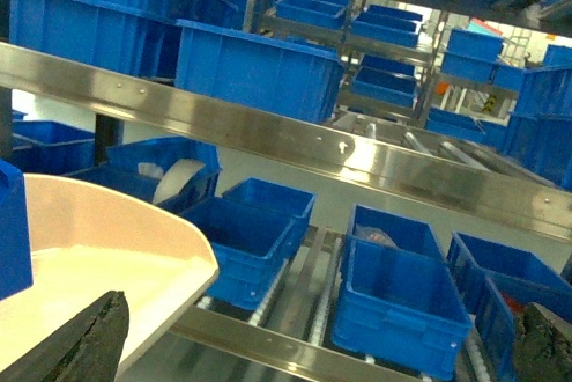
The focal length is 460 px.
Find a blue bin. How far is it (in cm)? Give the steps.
Position in the image: (402, 315)
Edges: (340, 288), (469, 329)
Apparent size = √((469 - 340)² + (329 - 288)²) = 135 px
True size ≈ 32.6 cm
Distance = focal length × true size / apparent size = 460 × 32.6 / 135 = 111.1 cm
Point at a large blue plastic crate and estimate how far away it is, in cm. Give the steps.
Position in the image: (289, 79)
Edges: (247, 105), (263, 38)
Apparent size = √((263 - 247)² + (105 - 38)²) = 69 px
True size ≈ 14.9 cm
Distance = focal length × true size / apparent size = 460 × 14.9 / 69 = 99.3 cm
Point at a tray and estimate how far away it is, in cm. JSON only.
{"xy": [99, 241], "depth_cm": 35.4}
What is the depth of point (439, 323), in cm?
113.2
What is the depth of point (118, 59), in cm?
107.3
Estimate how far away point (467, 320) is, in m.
1.163
